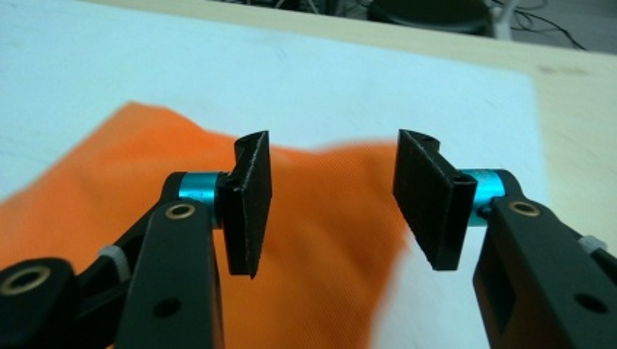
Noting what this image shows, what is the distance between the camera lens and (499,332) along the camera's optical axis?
0.223ft

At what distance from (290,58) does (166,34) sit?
0.440ft

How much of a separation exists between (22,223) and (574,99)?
0.412m

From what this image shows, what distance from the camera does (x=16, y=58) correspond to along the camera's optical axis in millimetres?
291

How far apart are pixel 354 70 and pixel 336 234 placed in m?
0.154

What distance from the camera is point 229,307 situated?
151mm

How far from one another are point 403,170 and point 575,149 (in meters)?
0.211

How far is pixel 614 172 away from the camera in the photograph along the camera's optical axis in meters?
0.221

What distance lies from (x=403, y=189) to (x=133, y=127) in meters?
0.201

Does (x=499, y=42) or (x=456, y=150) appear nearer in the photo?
(x=456, y=150)

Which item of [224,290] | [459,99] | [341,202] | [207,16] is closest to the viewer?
[224,290]

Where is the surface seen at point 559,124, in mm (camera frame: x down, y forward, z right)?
(-40, 250, 200)

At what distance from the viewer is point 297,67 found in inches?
10.69

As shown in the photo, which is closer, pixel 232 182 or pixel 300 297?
pixel 232 182

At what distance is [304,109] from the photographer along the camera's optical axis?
0.239 meters

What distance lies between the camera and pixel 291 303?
0.154 meters

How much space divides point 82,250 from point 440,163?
0.607ft

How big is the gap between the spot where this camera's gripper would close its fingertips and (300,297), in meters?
0.070

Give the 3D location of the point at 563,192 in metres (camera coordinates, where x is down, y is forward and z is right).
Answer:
(0.013, 0.211, 0.172)

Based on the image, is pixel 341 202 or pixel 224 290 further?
pixel 341 202

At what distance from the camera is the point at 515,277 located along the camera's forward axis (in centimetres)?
6.0

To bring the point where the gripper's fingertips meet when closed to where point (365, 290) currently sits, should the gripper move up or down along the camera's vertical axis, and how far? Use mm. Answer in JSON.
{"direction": "down", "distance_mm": 51}

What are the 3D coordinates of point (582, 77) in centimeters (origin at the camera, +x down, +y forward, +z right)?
(-8.8, 28.5, 25.0)

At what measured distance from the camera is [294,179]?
19.0 centimetres

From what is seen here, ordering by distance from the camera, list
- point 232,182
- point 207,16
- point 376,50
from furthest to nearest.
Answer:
1. point 207,16
2. point 376,50
3. point 232,182

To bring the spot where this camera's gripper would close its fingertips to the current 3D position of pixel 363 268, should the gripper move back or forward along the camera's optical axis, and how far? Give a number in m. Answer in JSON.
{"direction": "forward", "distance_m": 0.052}

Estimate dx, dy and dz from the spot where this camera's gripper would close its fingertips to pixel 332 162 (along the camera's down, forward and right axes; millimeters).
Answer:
(-14, 83, 6)
